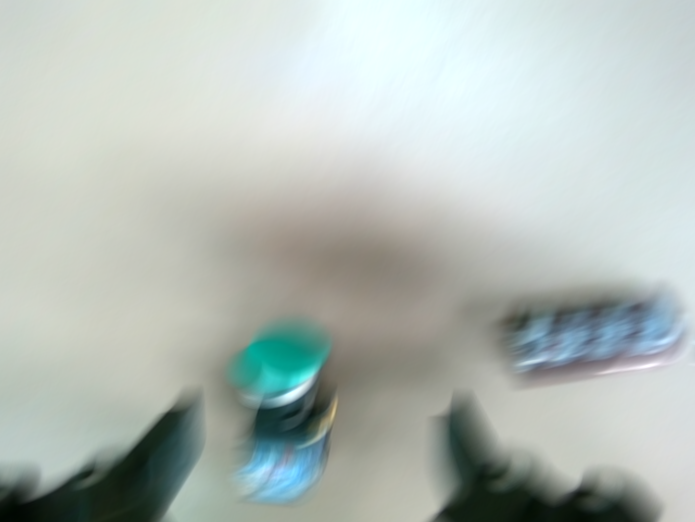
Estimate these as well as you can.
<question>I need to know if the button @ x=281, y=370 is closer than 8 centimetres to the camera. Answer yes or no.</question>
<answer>no</answer>
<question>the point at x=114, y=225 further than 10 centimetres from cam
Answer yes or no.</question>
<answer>yes</answer>
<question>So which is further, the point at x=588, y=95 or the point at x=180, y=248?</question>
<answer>the point at x=180, y=248</answer>
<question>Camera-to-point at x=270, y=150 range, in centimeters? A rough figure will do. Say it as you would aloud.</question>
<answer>nineteen centimetres</answer>
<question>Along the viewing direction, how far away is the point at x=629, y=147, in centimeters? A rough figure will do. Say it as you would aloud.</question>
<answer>eighteen centimetres</answer>
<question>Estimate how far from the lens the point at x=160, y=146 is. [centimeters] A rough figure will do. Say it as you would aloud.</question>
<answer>nineteen centimetres</answer>
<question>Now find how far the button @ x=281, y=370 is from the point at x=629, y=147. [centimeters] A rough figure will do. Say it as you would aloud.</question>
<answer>eighteen centimetres</answer>
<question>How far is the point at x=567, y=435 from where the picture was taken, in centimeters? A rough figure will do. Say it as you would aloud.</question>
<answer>twenty-two centimetres</answer>
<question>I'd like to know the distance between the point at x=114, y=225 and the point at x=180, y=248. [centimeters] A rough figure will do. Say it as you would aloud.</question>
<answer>three centimetres</answer>
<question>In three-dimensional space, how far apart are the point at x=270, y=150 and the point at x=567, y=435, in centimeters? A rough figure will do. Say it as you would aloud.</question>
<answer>twenty-one centimetres</answer>
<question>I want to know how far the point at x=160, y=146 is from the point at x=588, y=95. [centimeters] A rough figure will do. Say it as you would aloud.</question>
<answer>nineteen centimetres</answer>
